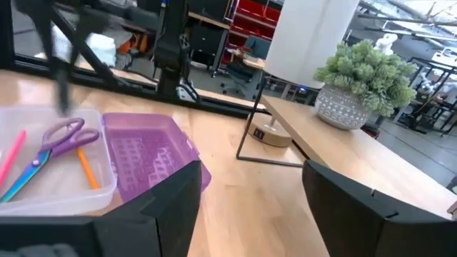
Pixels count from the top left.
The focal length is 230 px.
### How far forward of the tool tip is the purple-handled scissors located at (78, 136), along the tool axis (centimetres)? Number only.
23

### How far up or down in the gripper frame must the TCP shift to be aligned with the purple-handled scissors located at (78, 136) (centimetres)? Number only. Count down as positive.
8

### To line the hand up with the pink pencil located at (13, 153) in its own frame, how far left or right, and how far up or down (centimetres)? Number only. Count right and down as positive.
[-30, 8]

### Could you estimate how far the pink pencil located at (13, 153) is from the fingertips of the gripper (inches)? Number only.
14

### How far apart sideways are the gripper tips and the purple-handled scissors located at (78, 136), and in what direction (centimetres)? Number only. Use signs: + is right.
-25

